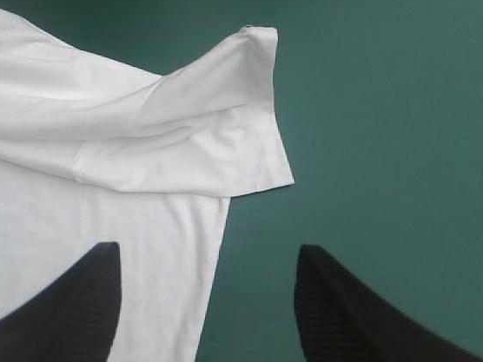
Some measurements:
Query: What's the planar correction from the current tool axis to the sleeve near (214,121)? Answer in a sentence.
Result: The alignment correction needed for the sleeve near (214,121) in the end effector's frame is 0.3 inches to the right and 1.3 inches down.
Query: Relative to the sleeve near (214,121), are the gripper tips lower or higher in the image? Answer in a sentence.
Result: In the image, the gripper tips appear lower than the sleeve near (214,121).
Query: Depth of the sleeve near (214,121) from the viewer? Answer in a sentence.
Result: The range from the camera to the sleeve near (214,121) is 15.9 inches.
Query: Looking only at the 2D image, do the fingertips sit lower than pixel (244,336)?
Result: No.
